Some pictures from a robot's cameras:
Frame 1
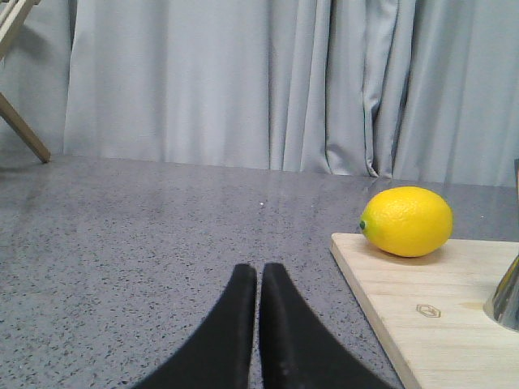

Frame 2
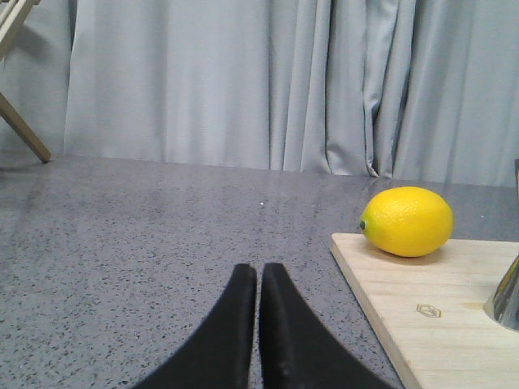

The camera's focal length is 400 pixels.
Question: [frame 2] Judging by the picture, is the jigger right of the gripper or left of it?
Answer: right

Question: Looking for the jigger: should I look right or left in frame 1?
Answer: right

